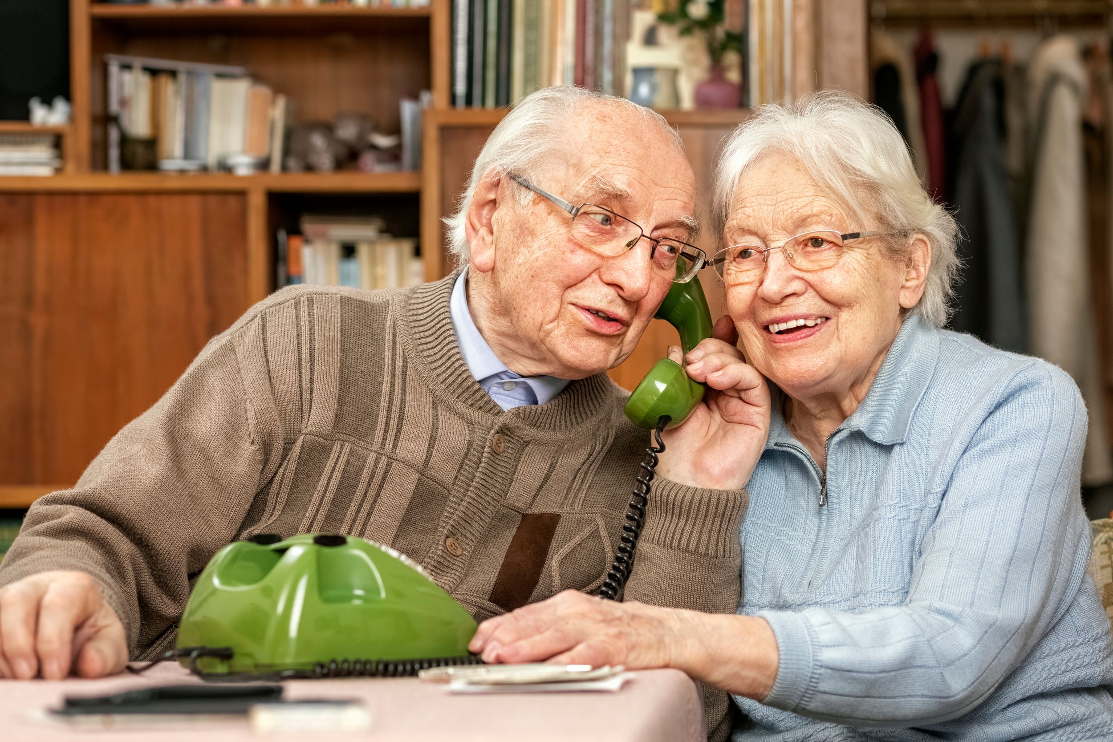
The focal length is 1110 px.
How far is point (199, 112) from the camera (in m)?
3.52
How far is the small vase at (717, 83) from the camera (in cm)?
316.8
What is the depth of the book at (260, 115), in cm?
352.0
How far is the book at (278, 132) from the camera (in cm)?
355.3
